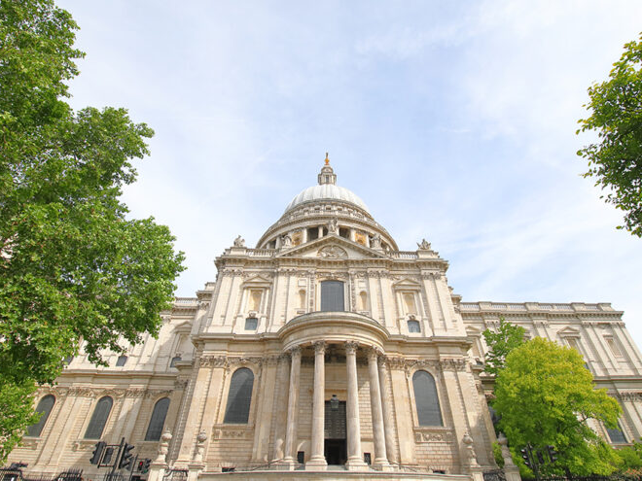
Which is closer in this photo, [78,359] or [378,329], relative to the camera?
[378,329]

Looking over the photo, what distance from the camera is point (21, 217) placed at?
34.1ft

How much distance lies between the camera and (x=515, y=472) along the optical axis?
17742mm

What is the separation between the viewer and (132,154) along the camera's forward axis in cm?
1532

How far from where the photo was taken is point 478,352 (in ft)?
117

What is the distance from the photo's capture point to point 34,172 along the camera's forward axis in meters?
11.4

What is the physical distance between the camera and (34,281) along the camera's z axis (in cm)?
1070

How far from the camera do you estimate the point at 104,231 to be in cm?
1295

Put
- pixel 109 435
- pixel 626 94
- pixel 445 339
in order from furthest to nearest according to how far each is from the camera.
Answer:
pixel 109 435
pixel 445 339
pixel 626 94

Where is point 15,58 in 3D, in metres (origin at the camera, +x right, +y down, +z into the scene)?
(-8.84, -5.26, 10.35)

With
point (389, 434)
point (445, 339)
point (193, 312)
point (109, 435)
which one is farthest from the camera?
point (193, 312)

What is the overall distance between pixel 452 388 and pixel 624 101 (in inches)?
744

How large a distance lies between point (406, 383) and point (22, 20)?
85.7 ft

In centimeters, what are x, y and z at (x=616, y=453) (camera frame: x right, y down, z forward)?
(1936, 1395, 2309)

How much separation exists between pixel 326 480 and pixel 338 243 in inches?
721

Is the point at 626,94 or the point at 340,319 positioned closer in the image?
the point at 626,94

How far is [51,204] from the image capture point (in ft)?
37.5

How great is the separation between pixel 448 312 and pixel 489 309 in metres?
15.3

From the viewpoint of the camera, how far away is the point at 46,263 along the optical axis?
458 inches

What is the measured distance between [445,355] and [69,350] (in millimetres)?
21959

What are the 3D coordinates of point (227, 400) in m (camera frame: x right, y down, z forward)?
(-6.13, 10.52, 23.34)

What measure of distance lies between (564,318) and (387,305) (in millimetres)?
24730

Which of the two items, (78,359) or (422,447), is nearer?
(422,447)
